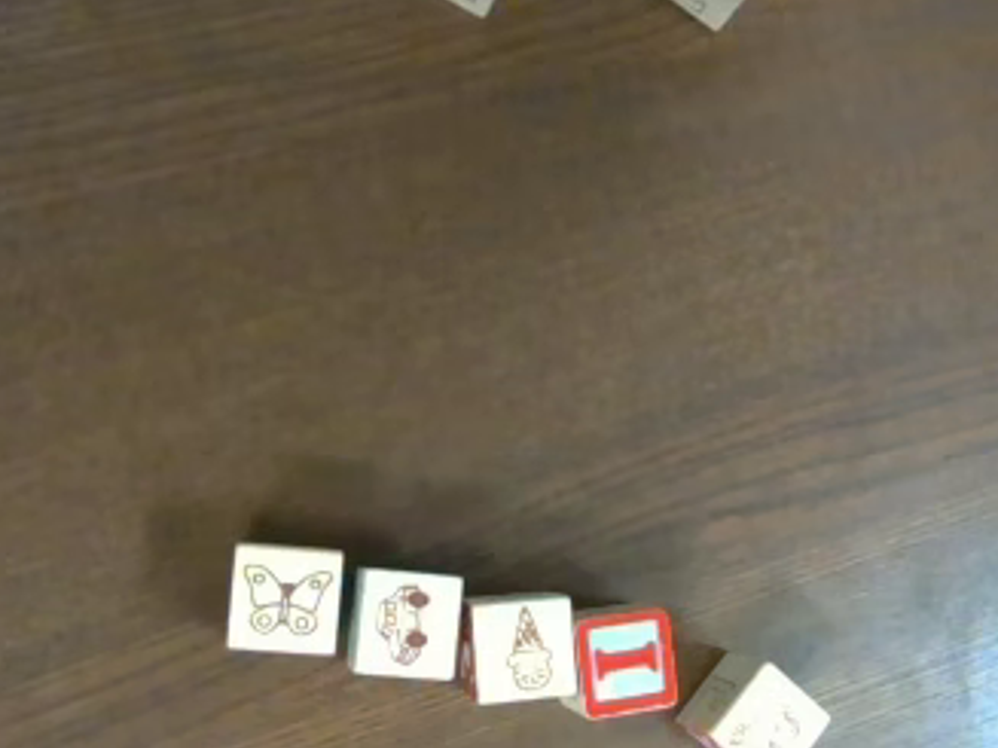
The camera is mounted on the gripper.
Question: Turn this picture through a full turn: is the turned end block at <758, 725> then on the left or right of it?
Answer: Right.

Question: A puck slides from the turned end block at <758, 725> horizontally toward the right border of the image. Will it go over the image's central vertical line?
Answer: No.

